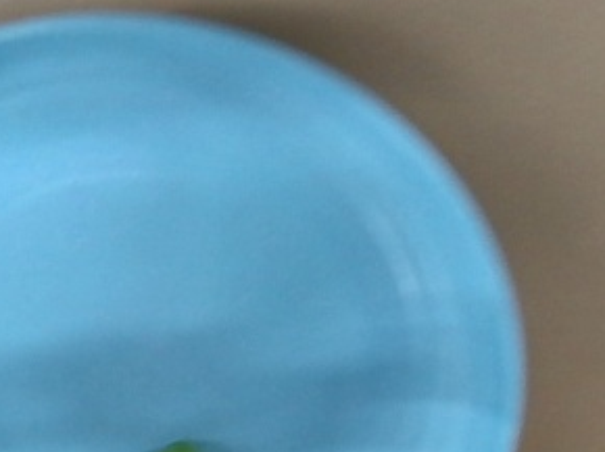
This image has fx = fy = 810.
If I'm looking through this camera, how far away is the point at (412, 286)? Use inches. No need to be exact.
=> I'd say 8 in.
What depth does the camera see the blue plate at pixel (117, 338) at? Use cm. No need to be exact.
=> Around 21 cm.
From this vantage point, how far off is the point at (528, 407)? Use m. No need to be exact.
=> Looks like 0.24 m.
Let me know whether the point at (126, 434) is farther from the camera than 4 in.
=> yes
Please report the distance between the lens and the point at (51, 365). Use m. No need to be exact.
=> It's 0.21 m away.
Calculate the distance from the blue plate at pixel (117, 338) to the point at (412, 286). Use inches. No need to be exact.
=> It comes to 3 in.
